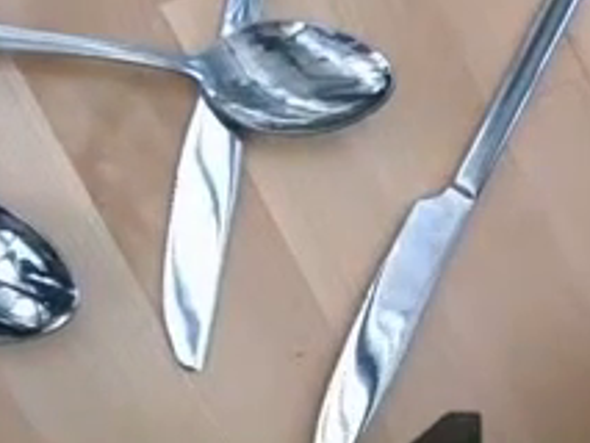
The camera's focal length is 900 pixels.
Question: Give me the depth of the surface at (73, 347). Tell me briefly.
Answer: 0.286 m.

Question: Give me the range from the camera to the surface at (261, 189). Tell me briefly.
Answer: Its depth is about 0.309 m.

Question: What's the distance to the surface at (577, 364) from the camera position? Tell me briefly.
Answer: Close to 0.325 m.

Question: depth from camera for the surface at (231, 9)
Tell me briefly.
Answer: Somewhere near 0.316 m.

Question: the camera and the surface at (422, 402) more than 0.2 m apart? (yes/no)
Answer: yes

